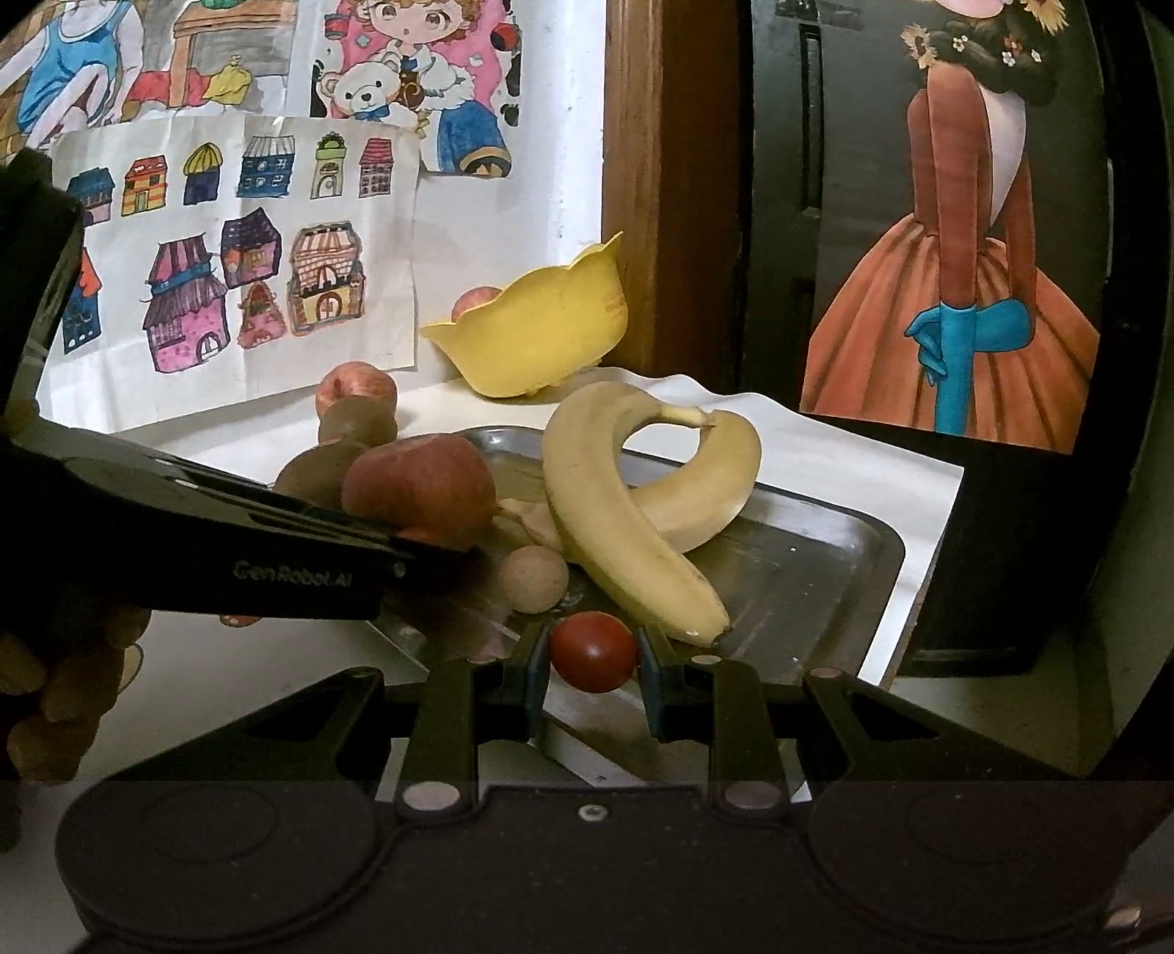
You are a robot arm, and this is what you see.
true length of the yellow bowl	16.6 cm.
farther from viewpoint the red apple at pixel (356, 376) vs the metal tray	The red apple.
